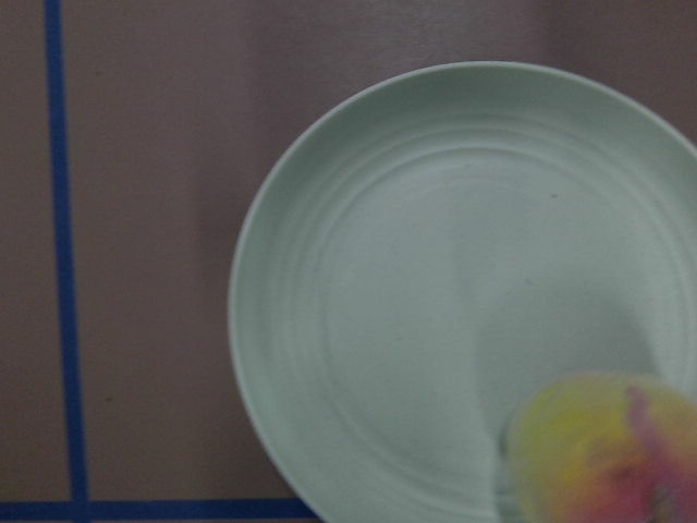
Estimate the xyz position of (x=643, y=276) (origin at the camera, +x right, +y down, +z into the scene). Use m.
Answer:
(0.131, 0.007, 0.224)

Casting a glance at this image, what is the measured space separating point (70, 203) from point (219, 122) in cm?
8.7

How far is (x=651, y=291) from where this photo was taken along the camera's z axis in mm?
223

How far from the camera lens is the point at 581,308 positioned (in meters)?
0.226

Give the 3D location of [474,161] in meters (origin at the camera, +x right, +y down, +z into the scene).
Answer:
(0.058, -0.045, 0.232)

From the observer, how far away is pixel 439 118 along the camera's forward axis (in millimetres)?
226

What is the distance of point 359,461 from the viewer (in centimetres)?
22.7

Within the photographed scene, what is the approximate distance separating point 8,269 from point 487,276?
0.240 m

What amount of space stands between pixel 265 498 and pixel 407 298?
11.9 cm

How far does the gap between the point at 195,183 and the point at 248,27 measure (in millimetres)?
83

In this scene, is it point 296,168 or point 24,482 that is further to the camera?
point 24,482

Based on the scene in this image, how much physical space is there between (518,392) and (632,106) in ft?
0.434

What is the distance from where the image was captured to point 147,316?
0.250 m

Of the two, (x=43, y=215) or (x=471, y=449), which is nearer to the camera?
(x=471, y=449)

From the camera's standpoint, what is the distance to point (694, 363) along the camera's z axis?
21.7 cm

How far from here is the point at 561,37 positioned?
0.785ft

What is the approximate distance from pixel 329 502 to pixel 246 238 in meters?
0.121

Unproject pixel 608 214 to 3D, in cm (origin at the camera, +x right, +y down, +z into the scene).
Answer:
(11.7, -2.1, 22.6)

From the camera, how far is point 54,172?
0.257m

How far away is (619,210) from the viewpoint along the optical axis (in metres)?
0.225

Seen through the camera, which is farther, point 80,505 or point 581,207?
point 80,505
